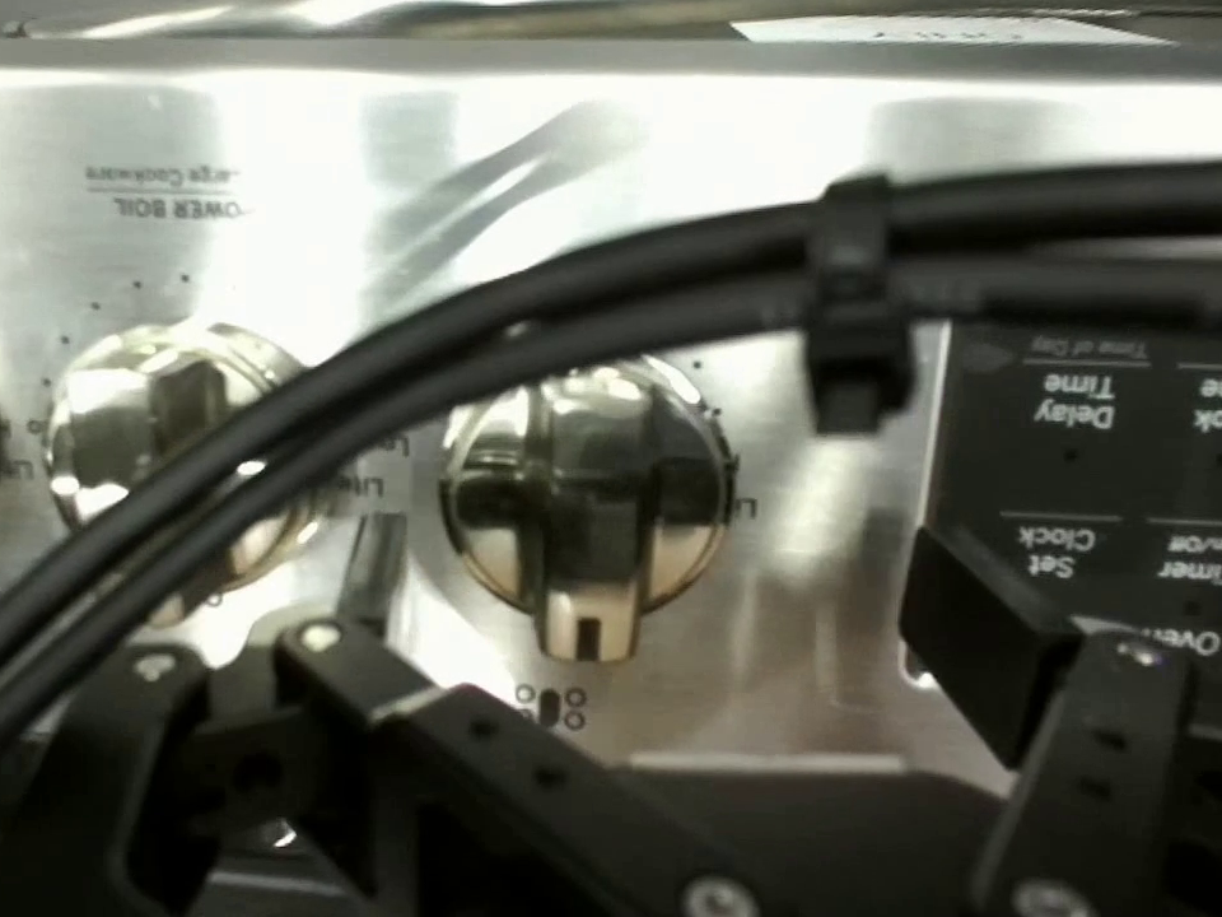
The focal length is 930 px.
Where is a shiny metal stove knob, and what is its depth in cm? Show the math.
Location: (593, 496)
Endpoints: (464, 559), (735, 471)
Size in the image = sqrt((735 - 464)**2 + (559 - 471)**2) = 285 px
Physical size ~ 4.8 cm
Depth = focal length * physical size / size in the image = 930 * 4.8 / 285 = 15.7 cm
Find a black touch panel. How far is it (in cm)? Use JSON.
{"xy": [1088, 433], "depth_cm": 16.2}
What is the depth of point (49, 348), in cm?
17.7
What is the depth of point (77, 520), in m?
0.159
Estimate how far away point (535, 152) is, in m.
0.158
